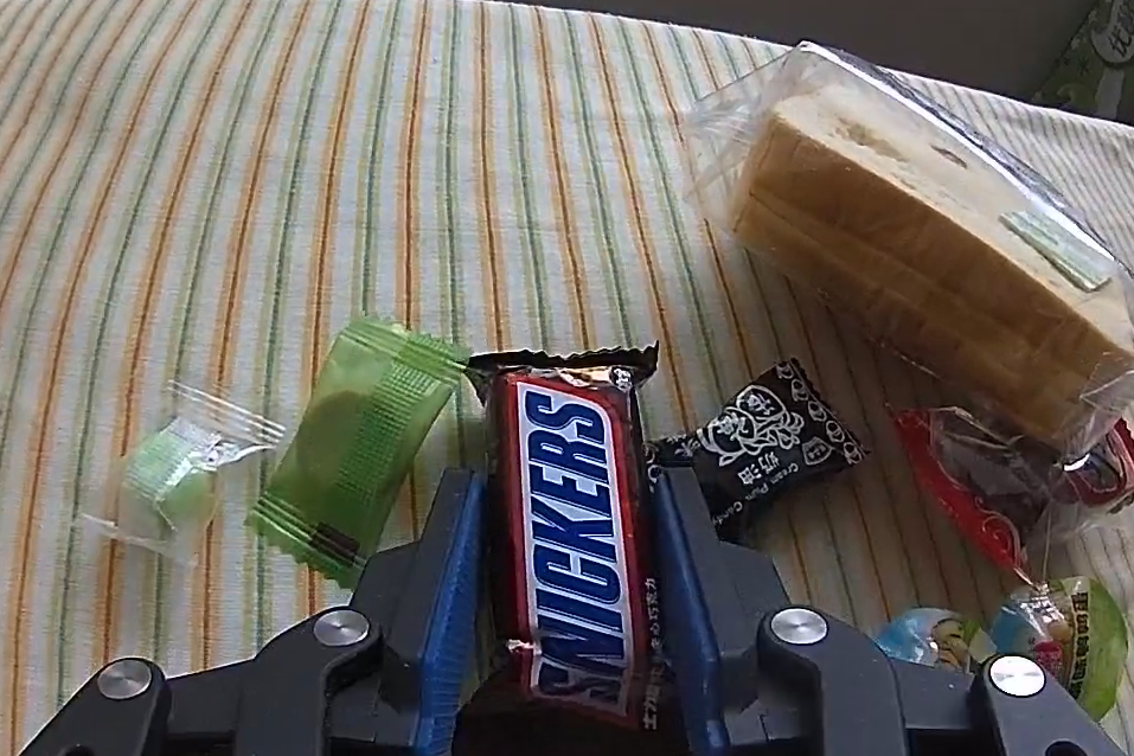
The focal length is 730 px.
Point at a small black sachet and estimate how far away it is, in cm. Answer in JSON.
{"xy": [762, 449], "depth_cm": 14.0}
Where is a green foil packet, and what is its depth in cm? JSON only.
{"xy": [358, 449], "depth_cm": 11.9}
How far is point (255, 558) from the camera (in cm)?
11.4
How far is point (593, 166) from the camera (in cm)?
19.1
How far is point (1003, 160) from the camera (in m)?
0.15
